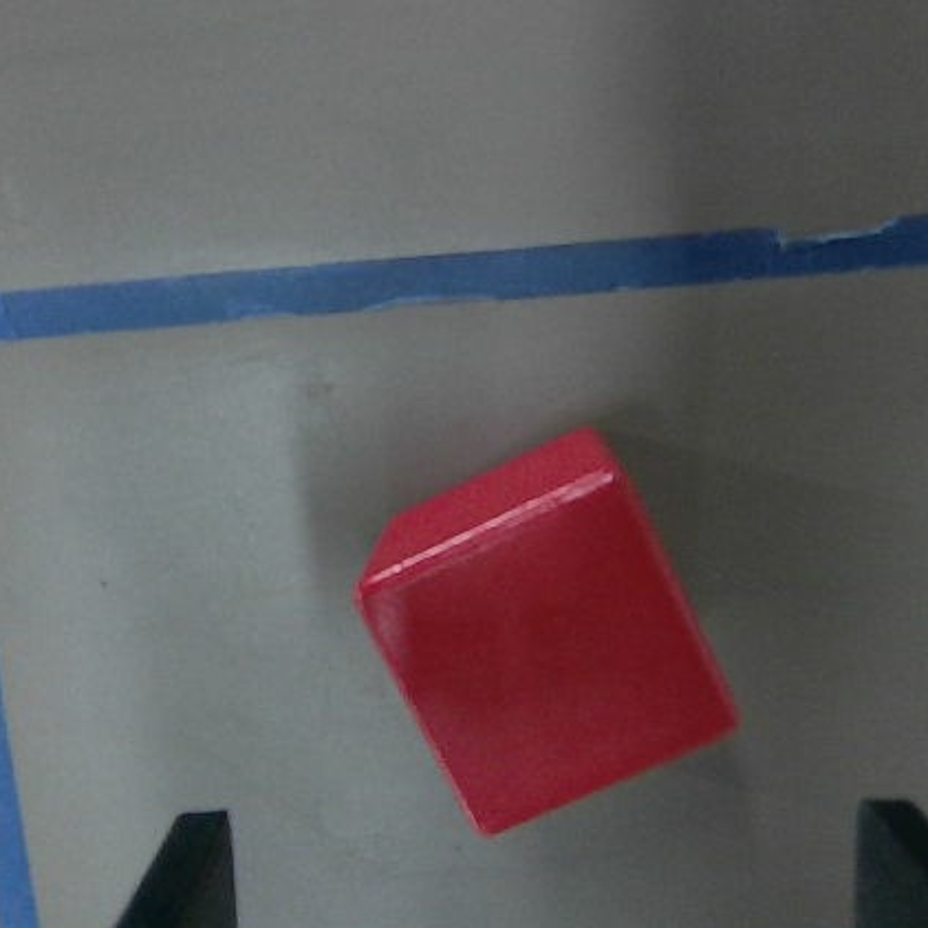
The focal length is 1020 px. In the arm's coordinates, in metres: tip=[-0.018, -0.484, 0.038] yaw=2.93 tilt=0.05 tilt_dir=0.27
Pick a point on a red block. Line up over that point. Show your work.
Red block: pixel (536, 633)
Where the gripper would land: (535, 797)
Gap right in the picture ≈ 0.000 m
Gap up in the picture ≈ 0.029 m
Picture right, in the arm's axes = (cos(yaw), sin(yaw)) = (cos(2.93), sin(2.93)) = (-0.978, 0.210)
Picture up, in the arm's axes = (-sin(yaw), cos(yaw)) = (-0.210, -0.978)
Move = gap right × picture right + gap up × picture up = 0.000 × (-0.978, 0.210) + 0.029 × (-0.210, -0.978) = (-0.006, -0.028) m
Goal = tip + move = (-0.018, -0.484) + (-0.006, -0.028) = (-0.024, -0.512) m
Distance to move = √((-0.006)² + (-0.028)²) = 0.029 m
Lined up before moving (within 0.02 m)? 0.029 ≥ 0.02, so no
